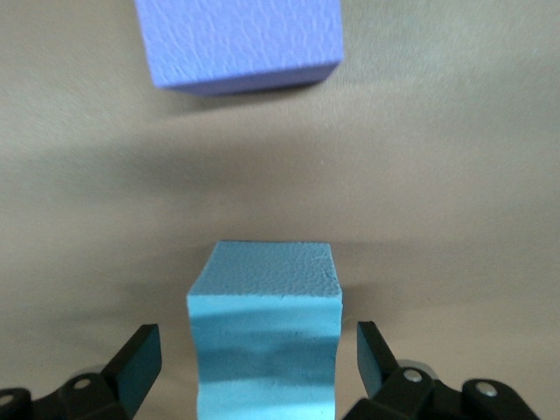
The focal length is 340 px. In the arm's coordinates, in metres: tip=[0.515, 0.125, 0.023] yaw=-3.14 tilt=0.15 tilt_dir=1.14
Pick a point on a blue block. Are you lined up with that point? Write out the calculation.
Blue block: pixel (208, 47)
Spot straight below the gripper: (259, 334)
Error right in the image ≈ -0.008 m
Error up in the image ≈ 0.121 m
Image right, in the arm's axes = (cos(yaw), sin(yaw)) = (cos(-3.14), sin(-3.14)) = (-1.000, -0.002)
Image up, in the arm's axes = (-sin(yaw), cos(yaw)) = (0.002, -1.000)
Move = error right × image right + error up × image up = -0.008 × (-1.000, -0.002) + 0.121 × (0.002, -1.000) = (0.008, -0.121) m
Target = tip + move = (0.515, 0.125) + (0.008, -0.121) = (0.523, 0.004) m
Length of the move = √(0.008² + (-0.121)²) = 0.121 m
Lined up (within 0.02 m)? 0.121 ≥ 0.02, so no
